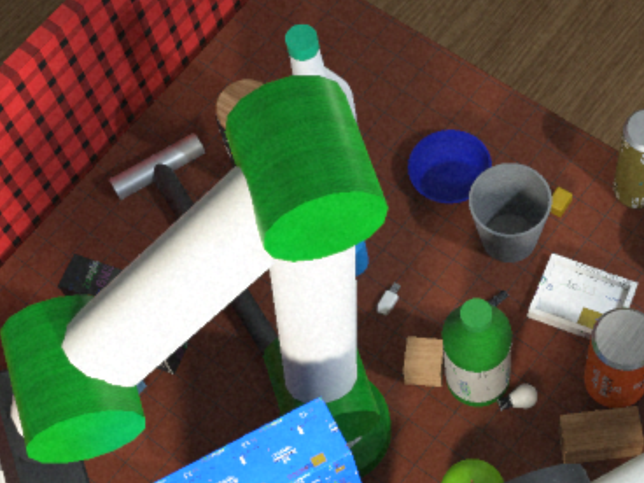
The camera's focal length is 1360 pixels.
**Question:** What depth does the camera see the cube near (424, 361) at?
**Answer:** roughly 1.41 m

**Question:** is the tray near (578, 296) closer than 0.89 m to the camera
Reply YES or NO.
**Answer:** NO

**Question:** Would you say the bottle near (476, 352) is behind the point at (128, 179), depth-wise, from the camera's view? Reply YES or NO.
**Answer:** NO

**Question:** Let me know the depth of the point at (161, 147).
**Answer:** roughly 1.60 m

